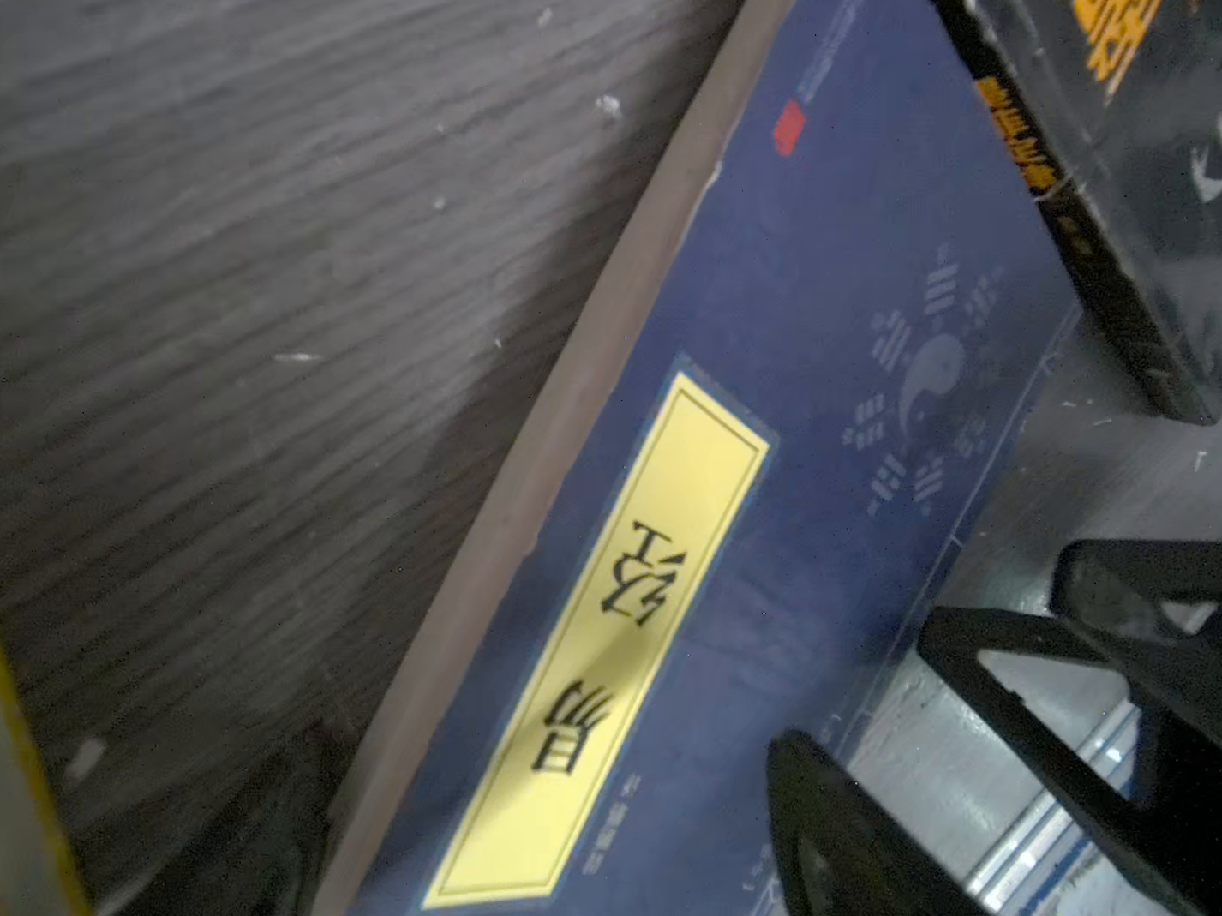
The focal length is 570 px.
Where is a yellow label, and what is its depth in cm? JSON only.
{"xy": [697, 468], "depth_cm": 10.3}
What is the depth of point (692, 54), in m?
0.097
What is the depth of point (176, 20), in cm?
6.7
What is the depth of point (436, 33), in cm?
8.0
